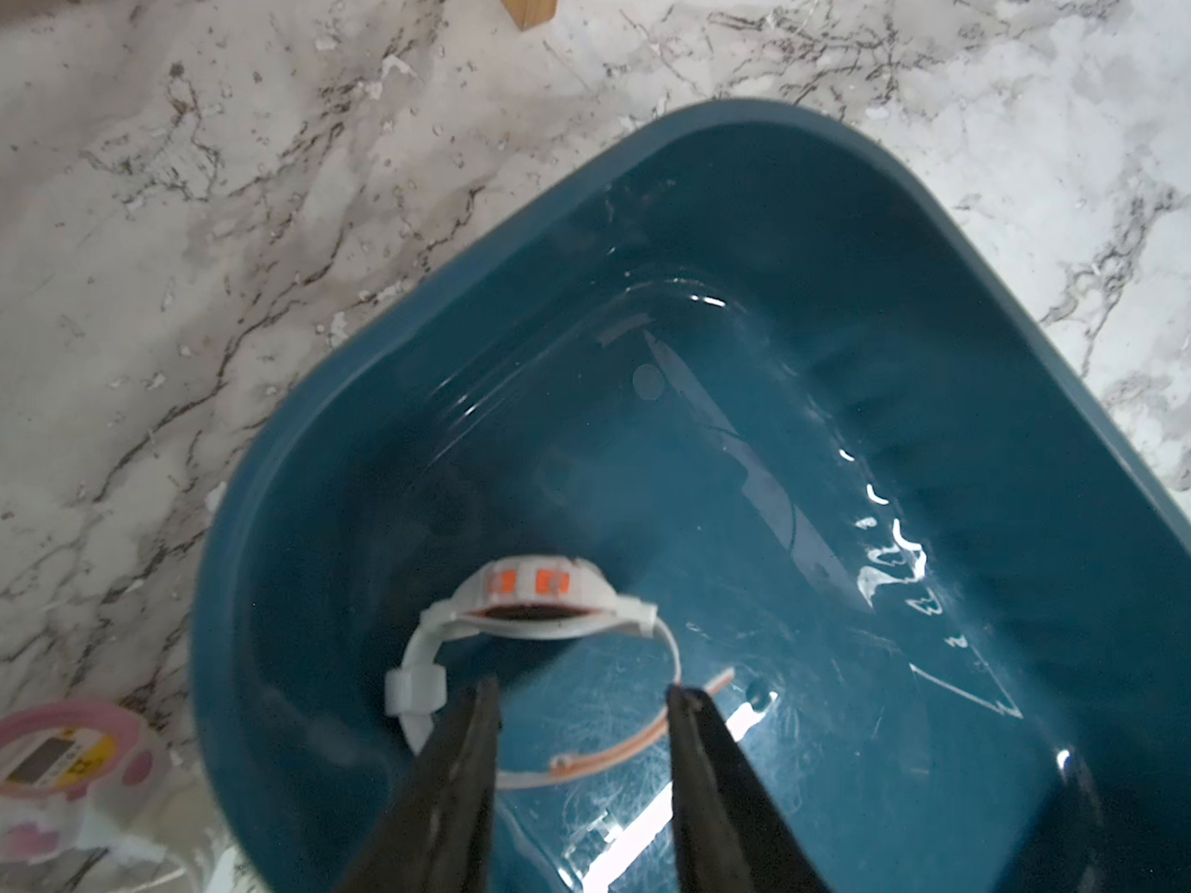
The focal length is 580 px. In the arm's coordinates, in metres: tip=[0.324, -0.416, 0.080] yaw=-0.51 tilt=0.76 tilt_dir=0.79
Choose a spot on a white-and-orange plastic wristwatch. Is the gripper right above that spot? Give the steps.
White-and-orange plastic wristwatch: at (540, 602)
Where the gripper would land: (524, 656)
Gap right in the image ≈ 0.000 m
Gap up in the image ≈ 0.014 m
Image right, in the arm's axes = (cos(yaw), sin(yaw)) = (cos(-0.51), sin(-0.51)) = (0.873, -0.488)
Image up, in the arm's axes = (-sin(yaw), cos(yaw)) = (0.488, 0.873)
Move = gap right × image right + gap up × image up = 0.000 × (0.873, -0.488) + 0.014 × (0.488, 0.873) = (0.007, 0.012) m
New position = tip + move = (0.324, -0.416) + (0.007, 0.012) = (0.331, -0.404) m
Distance to move = √(0.007² + 0.012²) = 0.014 m
Lined up (within 0.02 m)? 0.014 < 0.02, so yes
